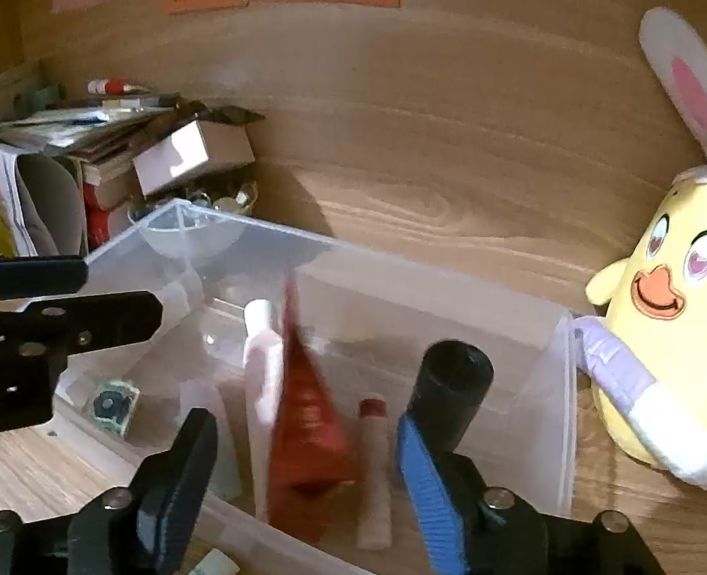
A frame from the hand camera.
So which is further, the spot at pixel (x=80, y=230) or the spot at pixel (x=600, y=420)?
=> the spot at pixel (x=80, y=230)
Could you estimate how far the spot at pixel (x=169, y=398) is from the camera?
=> 0.22 m
Not the pixel distance, the real one: how far is the spot at pixel (x=169, y=398) from the spot at pixel (x=443, y=220)?
=> 0.24 m
Which lies at the greater depth: the spot at pixel (x=538, y=490) or the spot at pixel (x=145, y=553)?
=> the spot at pixel (x=538, y=490)
